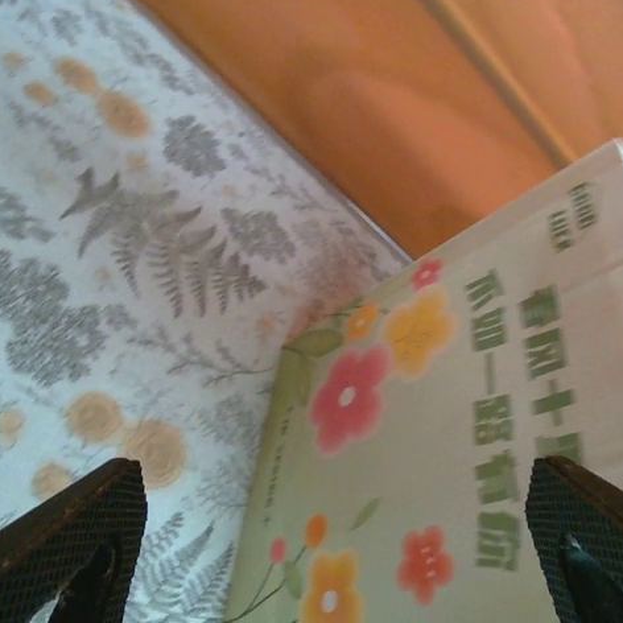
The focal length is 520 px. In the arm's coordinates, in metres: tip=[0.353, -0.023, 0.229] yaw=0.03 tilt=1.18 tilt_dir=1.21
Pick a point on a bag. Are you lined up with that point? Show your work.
Bag: at (473, 438)
Where the gripper would land if lowered vertically: (11, 570)
Error right in the picture ≈ 0.115 m
Error up in the picture ≈ 0.044 m
Picture right, in the arm's axes = (cos(yaw), sin(yaw)) = (cos(0.03), sin(0.03)) = (1.000, 0.030)
Picture up, in the arm's axes = (-sin(yaw), cos(yaw)) = (-0.030, 1.000)
Move = error right × picture right + error up × picture up = 0.115 × (1.000, 0.030) + 0.044 × (-0.030, 1.000) = (0.114, 0.047) m
New position = tip + move = (0.353, -0.023) + (0.114, 0.047) = (0.467, 0.024) m
Distance to move = √(0.114² + 0.047²) = 0.123 m
Lined up (within 0.02 m)? 0.123 ≥ 0.02, so no
